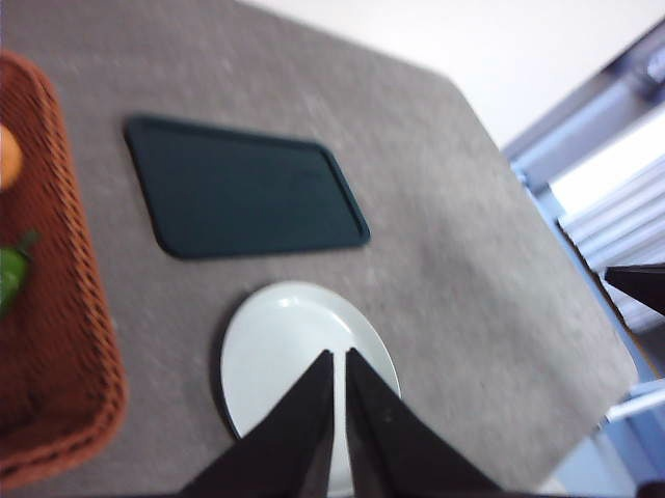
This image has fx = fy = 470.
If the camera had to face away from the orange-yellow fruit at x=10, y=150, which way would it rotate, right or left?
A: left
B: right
B
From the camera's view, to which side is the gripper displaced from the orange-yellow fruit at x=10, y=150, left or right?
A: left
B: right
B
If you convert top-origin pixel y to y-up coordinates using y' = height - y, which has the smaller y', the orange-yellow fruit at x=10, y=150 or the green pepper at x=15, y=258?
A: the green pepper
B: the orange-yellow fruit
A
